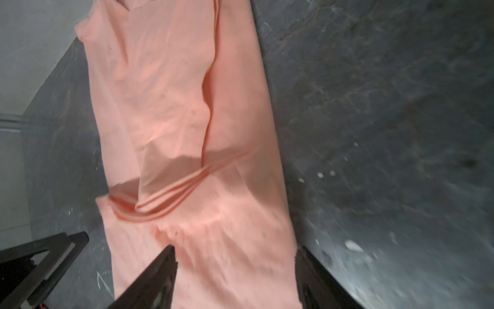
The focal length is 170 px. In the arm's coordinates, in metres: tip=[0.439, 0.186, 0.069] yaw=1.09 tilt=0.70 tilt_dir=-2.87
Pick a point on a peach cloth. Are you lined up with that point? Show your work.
Peach cloth: at (181, 97)
Spot straight below the gripper: (260, 229)
Error right in the picture ≈ -0.086 m
Error up in the picture ≈ 0.106 m
Picture right, in the arm's axes = (cos(yaw), sin(yaw)) = (cos(1.09), sin(1.09)) = (0.462, 0.887)
Picture up, in the arm's axes = (-sin(yaw), cos(yaw)) = (-0.887, 0.462)
Move = error right × picture right + error up × picture up = -0.086 × (0.462, 0.887) + 0.106 × (-0.887, 0.462) = (-0.134, -0.027) m
Goal = tip + move = (0.439, 0.186) + (-0.134, -0.027) = (0.305, 0.159) m
Length of the move = √((-0.134)² + (-0.027)²) = 0.137 m
Lined up (within 0.02 m)? 0.137 ≥ 0.02, so no
